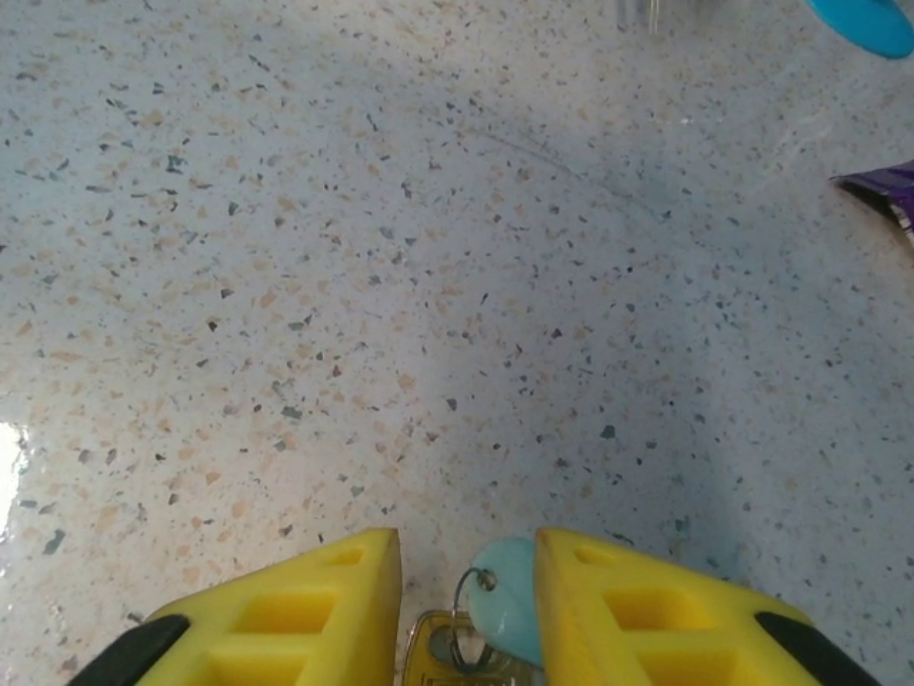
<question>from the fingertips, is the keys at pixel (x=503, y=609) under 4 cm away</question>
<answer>yep</answer>
